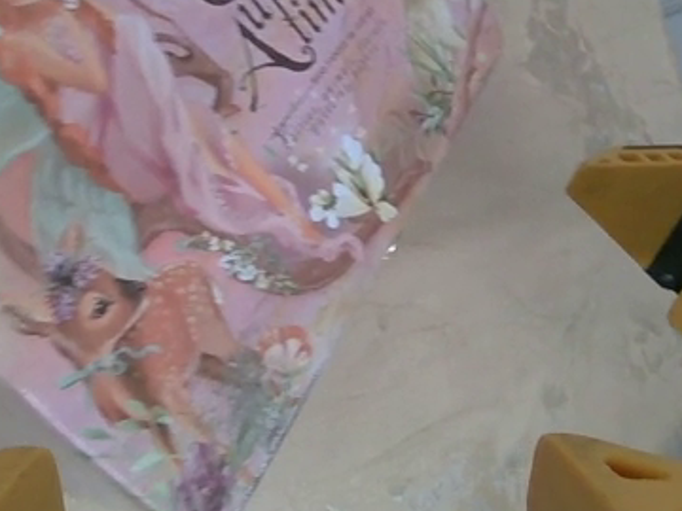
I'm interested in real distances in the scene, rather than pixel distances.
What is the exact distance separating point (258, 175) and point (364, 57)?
70 millimetres

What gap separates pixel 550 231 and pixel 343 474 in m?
0.224

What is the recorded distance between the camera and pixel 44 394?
0.558 feet

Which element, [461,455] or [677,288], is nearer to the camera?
[677,288]

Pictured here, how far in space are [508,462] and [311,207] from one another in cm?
24.2

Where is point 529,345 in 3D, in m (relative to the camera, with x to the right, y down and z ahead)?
(0.109, 0.052, 0.445)

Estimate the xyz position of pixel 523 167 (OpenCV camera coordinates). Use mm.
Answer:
(114, -56, 472)

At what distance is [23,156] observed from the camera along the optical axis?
0.174 m

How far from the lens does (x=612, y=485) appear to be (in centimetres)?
7.9

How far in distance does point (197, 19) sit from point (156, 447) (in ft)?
0.404

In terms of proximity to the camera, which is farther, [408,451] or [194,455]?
[408,451]

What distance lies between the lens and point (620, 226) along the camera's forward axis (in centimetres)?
34.5

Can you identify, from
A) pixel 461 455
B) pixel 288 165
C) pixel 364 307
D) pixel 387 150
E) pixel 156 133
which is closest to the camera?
pixel 156 133

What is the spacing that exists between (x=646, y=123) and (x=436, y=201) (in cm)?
27.8

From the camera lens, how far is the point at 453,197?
0.419 meters

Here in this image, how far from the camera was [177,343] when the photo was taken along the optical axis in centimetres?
19.7

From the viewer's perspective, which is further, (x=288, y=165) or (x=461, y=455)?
(x=461, y=455)

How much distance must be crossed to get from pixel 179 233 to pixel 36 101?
5.1cm

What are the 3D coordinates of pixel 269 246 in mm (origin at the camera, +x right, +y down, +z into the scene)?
(-22, -3, 222)

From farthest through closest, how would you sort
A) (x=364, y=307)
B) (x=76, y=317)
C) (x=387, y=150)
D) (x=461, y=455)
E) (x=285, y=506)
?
1. (x=461, y=455)
2. (x=364, y=307)
3. (x=285, y=506)
4. (x=387, y=150)
5. (x=76, y=317)

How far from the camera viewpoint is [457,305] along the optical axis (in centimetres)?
40.8

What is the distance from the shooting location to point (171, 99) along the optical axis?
20.6 centimetres

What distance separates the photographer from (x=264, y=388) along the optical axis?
0.698 feet
